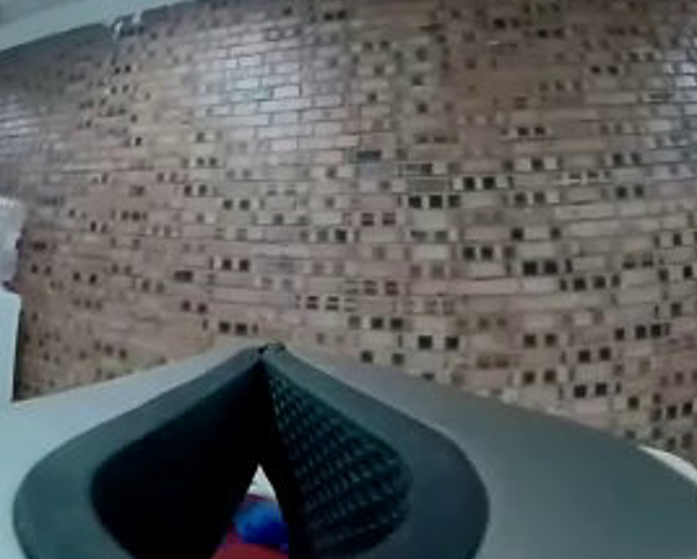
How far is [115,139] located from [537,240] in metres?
2.054

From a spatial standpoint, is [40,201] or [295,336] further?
[40,201]

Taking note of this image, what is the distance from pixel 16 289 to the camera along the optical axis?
1.823 metres

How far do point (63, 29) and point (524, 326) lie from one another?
10.455 ft

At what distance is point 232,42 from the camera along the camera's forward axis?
1671 mm

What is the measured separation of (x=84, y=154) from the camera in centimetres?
177.7

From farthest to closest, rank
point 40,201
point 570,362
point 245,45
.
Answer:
point 40,201, point 245,45, point 570,362

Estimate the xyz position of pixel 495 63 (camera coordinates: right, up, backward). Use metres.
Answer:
(0.674, 0.874, -1.508)

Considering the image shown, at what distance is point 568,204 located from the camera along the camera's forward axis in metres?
1.485

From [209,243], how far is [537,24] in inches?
70.34

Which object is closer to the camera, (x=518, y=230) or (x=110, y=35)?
(x=518, y=230)

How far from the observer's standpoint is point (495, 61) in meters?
1.509

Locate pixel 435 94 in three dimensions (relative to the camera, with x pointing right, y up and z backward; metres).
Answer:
(0.395, 0.748, -1.540)

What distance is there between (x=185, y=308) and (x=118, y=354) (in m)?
0.444

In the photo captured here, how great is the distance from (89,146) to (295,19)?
1.350m

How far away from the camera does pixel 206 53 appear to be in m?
1.688

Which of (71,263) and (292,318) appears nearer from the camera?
(292,318)

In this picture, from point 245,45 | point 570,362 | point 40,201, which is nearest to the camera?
point 570,362

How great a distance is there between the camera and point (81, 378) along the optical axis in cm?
175.2

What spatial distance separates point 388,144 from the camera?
1.564 metres

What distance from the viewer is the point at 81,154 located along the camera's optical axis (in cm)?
178.0

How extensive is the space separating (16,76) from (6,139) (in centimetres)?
52.4

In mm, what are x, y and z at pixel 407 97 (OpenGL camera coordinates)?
(273, 749, -1556)
